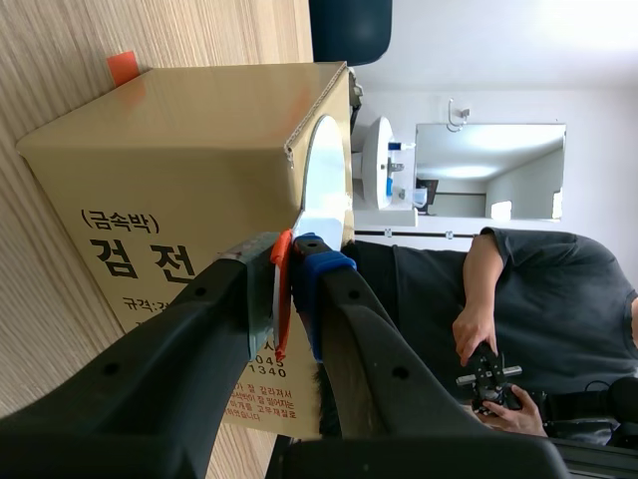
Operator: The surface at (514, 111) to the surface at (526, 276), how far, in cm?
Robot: 187.4 cm.
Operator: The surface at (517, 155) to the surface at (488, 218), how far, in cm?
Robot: 46.3 cm.
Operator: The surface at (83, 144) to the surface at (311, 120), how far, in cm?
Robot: 7.7 cm.
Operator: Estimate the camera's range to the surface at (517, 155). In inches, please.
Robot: 102.4 in.
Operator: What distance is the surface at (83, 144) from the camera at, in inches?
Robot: 5.1 in.
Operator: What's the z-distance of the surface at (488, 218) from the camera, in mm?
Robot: 2623 mm.
